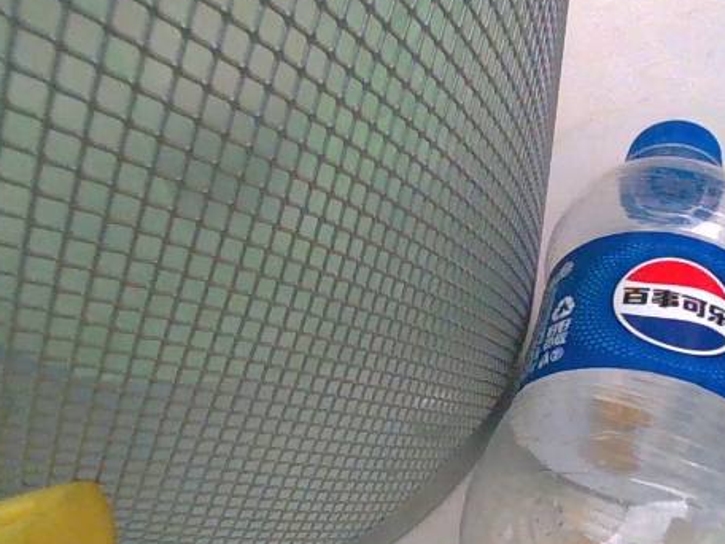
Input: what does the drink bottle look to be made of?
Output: Clear plastic
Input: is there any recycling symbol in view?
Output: Yes, a white one.
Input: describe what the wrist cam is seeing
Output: A grey mesh container with a curved side fills most of the view, with something pale green showing through the holes. A clear Pepsi bottle with a blue label and Chinese text stands to its right against a pale surface. A bit of something yellow pokes in at the bottom left.
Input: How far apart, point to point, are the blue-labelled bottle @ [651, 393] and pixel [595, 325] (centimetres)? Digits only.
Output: 2.0
